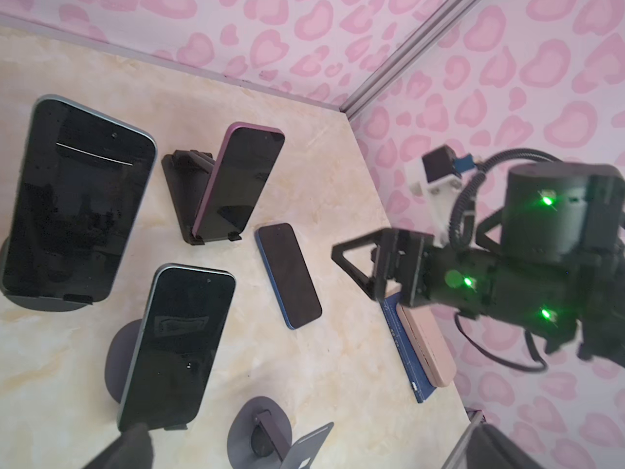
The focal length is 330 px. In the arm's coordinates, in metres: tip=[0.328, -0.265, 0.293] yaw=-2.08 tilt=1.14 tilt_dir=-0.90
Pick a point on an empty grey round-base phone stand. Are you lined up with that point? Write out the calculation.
Empty grey round-base phone stand: at (274, 450)
Spot straight below the gripper: (97, 457)
Gap right in the image: about 0.159 m
Gap up in the image: about 0.005 m
Image right, in the arm's axes = (cos(yaw), sin(yaw)) = (cos(-2.08), sin(-2.08)) = (-0.487, -0.873)
Image up, in the arm's axes = (-sin(yaw), cos(yaw)) = (0.873, -0.487)
Move = gap right * image right + gap up * image up = 0.159 * (-0.487, -0.873) + 0.005 * (0.873, -0.487) = (-0.073, -0.141) m
New position = tip + move = (0.328, -0.265) + (-0.073, -0.141) = (0.255, -0.406) m
Distance to move = sqrt((-0.073)^2 + (-0.141)^2) = 0.159 m
Lined up (within 0.02 m)? 0.159 >= 0.02, so no
